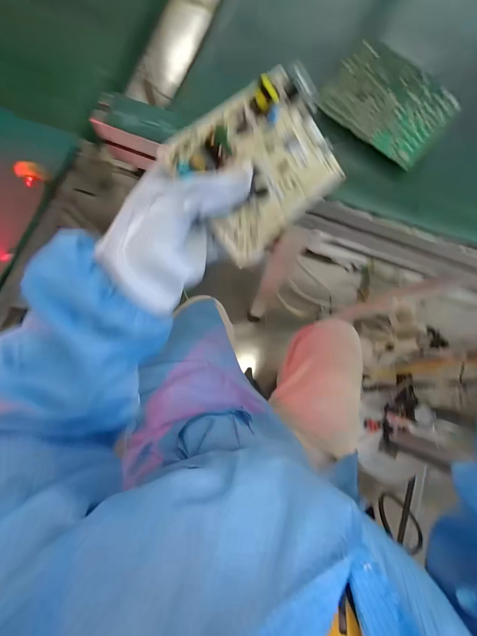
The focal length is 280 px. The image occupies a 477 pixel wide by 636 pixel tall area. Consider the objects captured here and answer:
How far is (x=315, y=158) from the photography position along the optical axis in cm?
24.8

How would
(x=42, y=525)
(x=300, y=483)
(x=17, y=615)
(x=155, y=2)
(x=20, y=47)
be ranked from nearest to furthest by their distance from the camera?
(x=17, y=615) → (x=42, y=525) → (x=300, y=483) → (x=20, y=47) → (x=155, y=2)

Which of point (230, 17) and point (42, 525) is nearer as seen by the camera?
point (42, 525)

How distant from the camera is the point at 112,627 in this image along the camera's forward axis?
5.15 inches

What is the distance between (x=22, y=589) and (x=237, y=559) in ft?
0.358

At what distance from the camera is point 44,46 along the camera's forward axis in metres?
0.392

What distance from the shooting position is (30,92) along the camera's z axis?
382 millimetres

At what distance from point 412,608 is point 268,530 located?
0.097 m

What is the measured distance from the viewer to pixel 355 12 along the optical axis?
46.3cm

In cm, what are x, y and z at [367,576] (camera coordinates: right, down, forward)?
(8.5, 17.1, 18.4)

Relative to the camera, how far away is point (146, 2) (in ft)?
1.472

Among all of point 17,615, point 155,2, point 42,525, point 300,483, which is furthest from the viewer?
point 155,2

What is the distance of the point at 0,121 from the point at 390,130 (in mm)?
487

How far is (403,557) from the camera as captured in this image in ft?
0.698

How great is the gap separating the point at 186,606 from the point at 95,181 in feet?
1.380

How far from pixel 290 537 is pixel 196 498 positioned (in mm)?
69

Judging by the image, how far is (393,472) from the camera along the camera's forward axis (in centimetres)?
56.9

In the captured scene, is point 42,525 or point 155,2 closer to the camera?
point 42,525

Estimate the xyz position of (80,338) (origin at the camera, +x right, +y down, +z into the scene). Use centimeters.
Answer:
(-10.7, 1.4, 18.9)

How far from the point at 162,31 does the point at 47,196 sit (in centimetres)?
37.5

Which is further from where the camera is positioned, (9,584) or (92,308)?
(92,308)

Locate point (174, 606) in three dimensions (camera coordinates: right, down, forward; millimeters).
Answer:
(-33, 150, 145)

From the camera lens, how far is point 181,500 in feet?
0.629
